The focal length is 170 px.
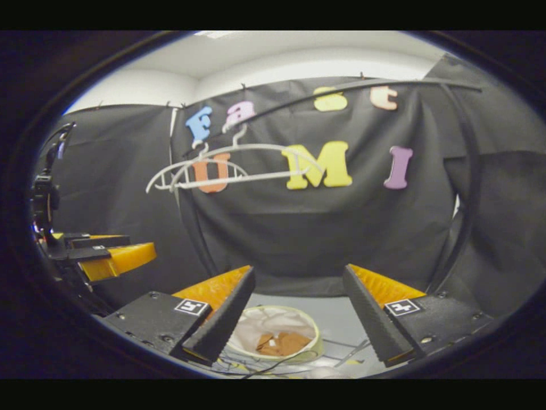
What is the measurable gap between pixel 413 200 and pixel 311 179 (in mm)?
590

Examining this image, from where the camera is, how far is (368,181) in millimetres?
763

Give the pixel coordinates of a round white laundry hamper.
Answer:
[274,318]

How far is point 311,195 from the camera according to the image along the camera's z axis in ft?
2.963

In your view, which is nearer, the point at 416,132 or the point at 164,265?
the point at 416,132

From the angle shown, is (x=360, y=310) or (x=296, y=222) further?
(x=296, y=222)

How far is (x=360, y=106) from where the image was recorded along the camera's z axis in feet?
2.164

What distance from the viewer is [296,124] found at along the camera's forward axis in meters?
0.817

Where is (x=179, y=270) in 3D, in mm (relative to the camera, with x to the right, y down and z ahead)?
(-647, 462, 928)

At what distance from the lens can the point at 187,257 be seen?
938 mm

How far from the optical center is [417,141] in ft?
1.974

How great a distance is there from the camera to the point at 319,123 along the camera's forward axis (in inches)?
30.36

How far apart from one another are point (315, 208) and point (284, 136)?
0.478 metres

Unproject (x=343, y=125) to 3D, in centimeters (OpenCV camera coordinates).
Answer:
(33.8, -47.7, 73.9)

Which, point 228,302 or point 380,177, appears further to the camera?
point 380,177

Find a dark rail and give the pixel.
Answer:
(343,87)

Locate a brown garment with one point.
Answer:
(282, 343)

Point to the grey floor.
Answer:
(340, 318)

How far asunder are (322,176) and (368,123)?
0.425 meters

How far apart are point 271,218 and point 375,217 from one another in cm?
59.7

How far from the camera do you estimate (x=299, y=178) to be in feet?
2.946
